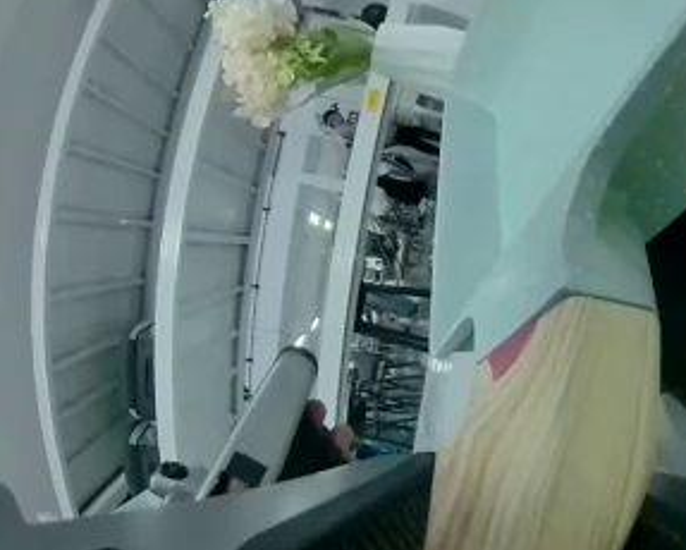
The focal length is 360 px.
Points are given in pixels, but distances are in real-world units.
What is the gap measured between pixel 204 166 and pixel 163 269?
0.971 feet

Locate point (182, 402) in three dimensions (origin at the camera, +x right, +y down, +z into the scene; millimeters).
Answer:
(-460, 343, 1032)

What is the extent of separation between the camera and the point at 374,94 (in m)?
0.849

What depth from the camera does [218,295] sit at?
1310 mm

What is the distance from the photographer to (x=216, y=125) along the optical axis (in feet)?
3.341

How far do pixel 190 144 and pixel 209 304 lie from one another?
527 millimetres

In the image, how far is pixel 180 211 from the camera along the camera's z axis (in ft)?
2.991

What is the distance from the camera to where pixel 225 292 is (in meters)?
1.374

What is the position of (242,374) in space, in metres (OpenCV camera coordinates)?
(-0.421, 0.396, 1.544)

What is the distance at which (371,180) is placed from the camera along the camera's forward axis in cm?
88.9

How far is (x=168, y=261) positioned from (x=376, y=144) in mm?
573

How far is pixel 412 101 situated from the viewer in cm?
369.5

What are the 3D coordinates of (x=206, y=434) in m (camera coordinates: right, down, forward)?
(-0.496, 0.531, 1.265)

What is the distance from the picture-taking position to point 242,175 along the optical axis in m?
1.328

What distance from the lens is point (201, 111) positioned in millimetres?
893
